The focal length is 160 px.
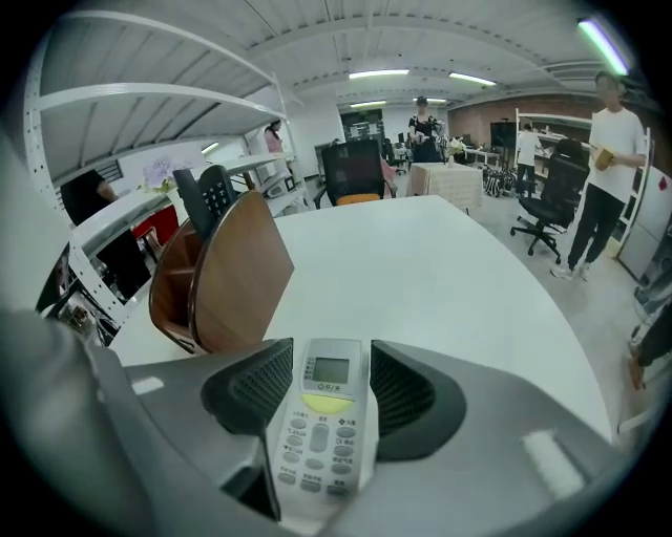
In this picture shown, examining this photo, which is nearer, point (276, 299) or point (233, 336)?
point (233, 336)

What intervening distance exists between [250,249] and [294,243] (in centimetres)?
16.4

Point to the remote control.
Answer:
[322, 424]

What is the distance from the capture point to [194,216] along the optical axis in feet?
0.326

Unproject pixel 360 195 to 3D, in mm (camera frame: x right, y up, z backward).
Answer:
(222, 560, -1233)

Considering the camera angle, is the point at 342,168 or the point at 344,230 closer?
the point at 344,230

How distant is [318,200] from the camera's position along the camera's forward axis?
42.00 inches

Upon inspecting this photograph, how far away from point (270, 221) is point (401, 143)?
241.67 inches

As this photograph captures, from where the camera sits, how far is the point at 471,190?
125.2cm

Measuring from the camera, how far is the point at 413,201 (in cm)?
36.1

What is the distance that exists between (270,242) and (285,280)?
5.5cm

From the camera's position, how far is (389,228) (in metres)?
0.281

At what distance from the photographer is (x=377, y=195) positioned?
121.3 centimetres

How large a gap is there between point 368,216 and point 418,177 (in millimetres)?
1723

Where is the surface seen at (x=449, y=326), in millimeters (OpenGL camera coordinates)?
(107, -58, -122)

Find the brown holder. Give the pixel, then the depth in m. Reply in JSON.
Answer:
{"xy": [226, 274], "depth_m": 0.113}

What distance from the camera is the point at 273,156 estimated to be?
1114 millimetres

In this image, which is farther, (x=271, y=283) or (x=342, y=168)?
(x=342, y=168)

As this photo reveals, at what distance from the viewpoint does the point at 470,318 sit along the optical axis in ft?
0.395
